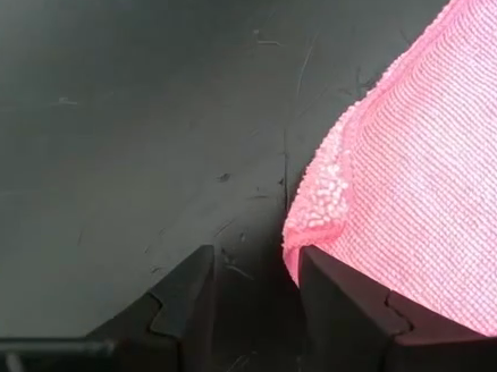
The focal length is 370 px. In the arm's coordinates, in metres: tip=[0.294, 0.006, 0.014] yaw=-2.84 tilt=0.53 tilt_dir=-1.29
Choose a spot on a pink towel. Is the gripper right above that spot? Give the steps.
Pink towel: at (440, 197)
Where the gripper would land: (252, 264)
Offset right in the image ≈ 0.069 m
Offset up in the image ≈ 0.024 m
Image right, in the arm's axes = (cos(yaw), sin(yaw)) = (cos(-2.84), sin(-2.84)) = (-0.955, -0.297)
Image up, in the arm's axes = (-sin(yaw), cos(yaw)) = (0.297, -0.955)
Move = offset right * image right + offset up * image up = 0.069 * (-0.955, -0.297) + 0.024 * (0.297, -0.955) = (-0.059, -0.043) m
Goal = tip + move = (0.294, 0.006) + (-0.059, -0.043) = (0.235, -0.037) m
Length of the move = sqrt((-0.059)^2 + (-0.043)^2) = 0.073 m
Lined up (within 0.02 m)? 0.073 >= 0.02, so no
